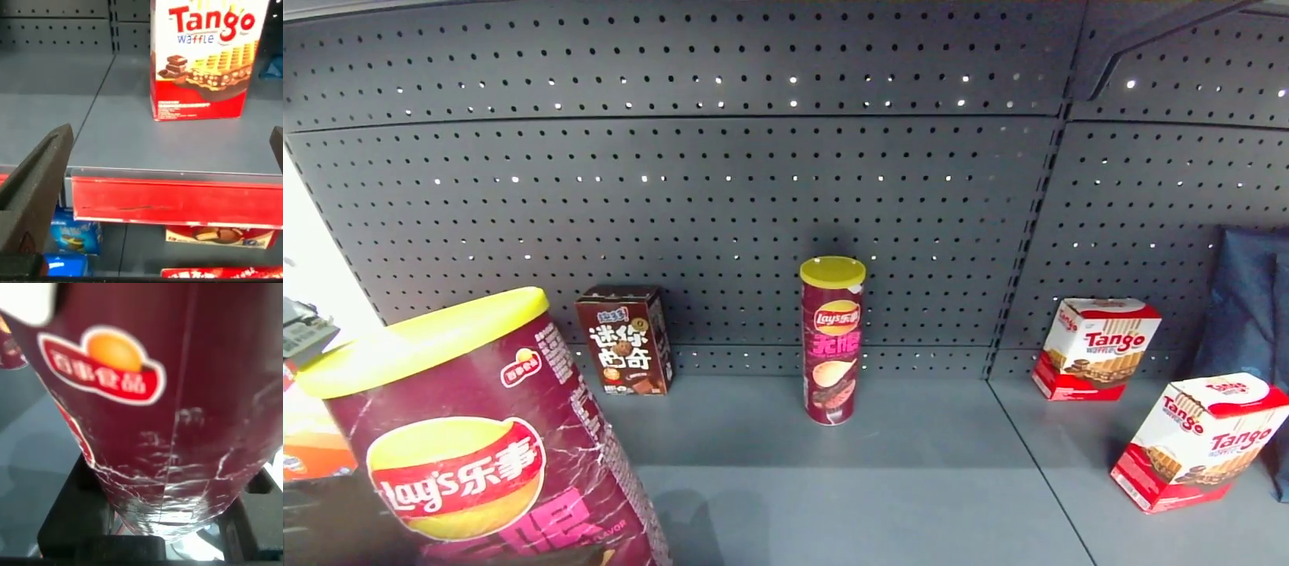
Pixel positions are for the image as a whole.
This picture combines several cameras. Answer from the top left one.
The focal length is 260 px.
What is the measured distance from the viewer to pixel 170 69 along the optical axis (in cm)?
25.1

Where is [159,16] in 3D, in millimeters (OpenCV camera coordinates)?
(16, -108, 220)

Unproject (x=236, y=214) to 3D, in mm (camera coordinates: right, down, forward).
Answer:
(91, 70, 242)

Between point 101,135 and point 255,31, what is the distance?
17.9 cm

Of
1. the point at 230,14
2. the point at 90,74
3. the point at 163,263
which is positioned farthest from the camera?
the point at 163,263

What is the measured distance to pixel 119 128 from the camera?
28.1cm

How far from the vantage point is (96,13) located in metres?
0.427

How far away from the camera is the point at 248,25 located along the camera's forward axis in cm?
22.5

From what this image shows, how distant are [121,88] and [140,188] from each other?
167mm

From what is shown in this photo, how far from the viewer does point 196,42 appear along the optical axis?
0.235 meters

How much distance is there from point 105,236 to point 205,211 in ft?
1.280

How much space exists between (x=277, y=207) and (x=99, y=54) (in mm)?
364

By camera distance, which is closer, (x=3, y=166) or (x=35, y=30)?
(x=3, y=166)

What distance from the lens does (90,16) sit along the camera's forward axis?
1.414 feet

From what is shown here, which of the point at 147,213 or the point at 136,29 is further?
the point at 136,29

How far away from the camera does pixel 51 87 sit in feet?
1.187
